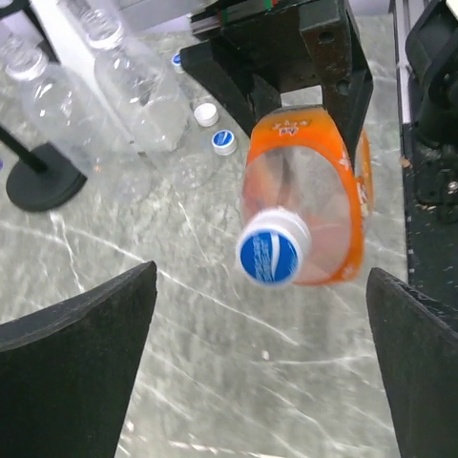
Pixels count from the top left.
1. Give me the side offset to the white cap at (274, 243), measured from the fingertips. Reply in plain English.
The arm's lateral step to align the jaws with the white cap at (274, 243) is 0.5 cm right.
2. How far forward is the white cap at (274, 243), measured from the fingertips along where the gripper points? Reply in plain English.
Along where the gripper points, the separation between its tips and the white cap at (274, 243) is 1.2 cm.
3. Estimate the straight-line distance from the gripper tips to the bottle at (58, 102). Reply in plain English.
The straight-line distance between the gripper tips and the bottle at (58, 102) is 29.3 cm.
